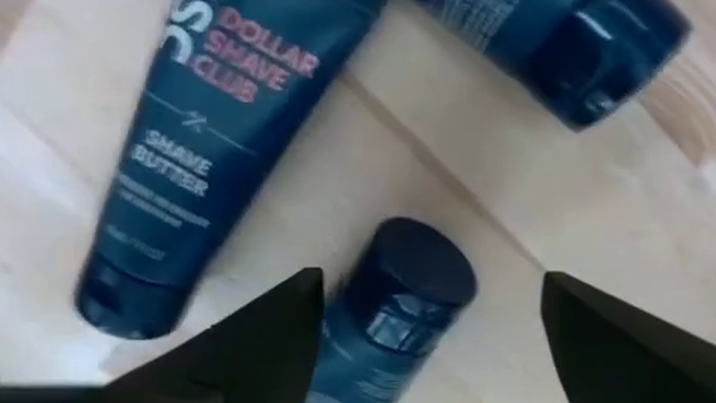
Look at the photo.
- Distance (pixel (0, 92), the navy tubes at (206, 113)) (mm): 71
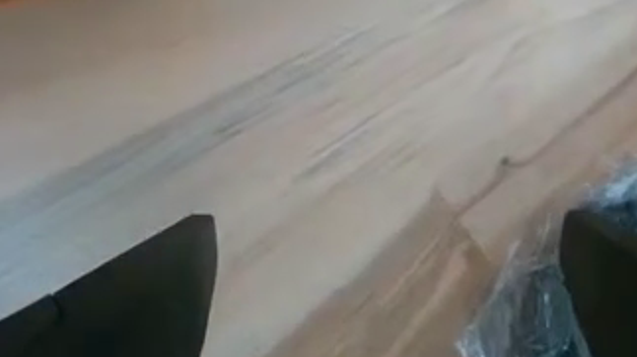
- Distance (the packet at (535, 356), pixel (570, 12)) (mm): 113
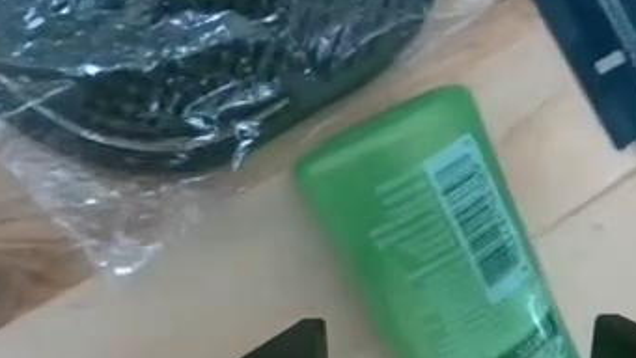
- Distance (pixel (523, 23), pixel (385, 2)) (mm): 38
